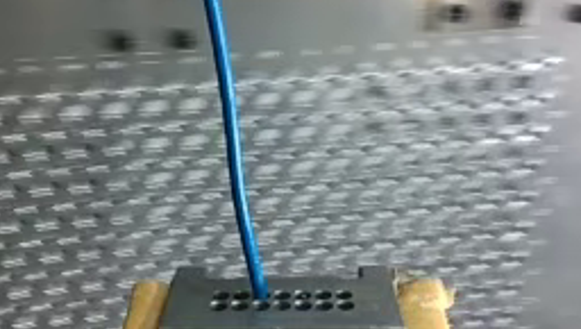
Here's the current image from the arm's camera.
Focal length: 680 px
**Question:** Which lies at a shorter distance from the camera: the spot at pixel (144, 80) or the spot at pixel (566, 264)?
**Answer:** the spot at pixel (144, 80)

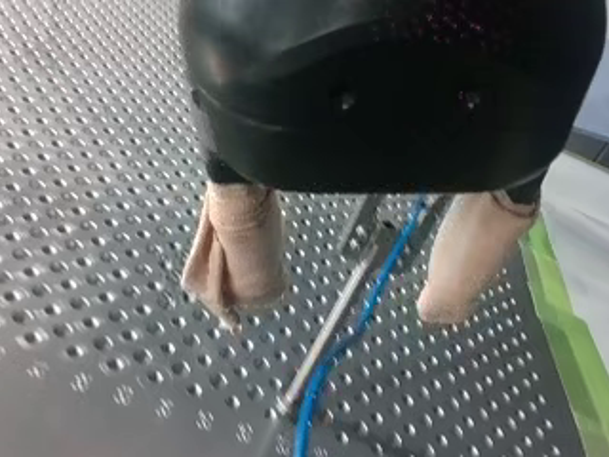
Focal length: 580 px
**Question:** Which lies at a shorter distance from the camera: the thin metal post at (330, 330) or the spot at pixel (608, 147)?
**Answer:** the thin metal post at (330, 330)

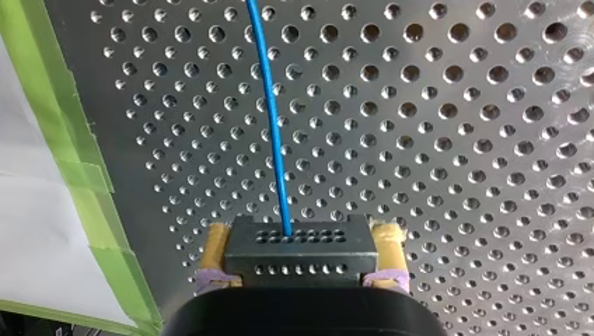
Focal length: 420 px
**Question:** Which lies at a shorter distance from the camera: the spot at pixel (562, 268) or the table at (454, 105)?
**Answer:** the table at (454, 105)

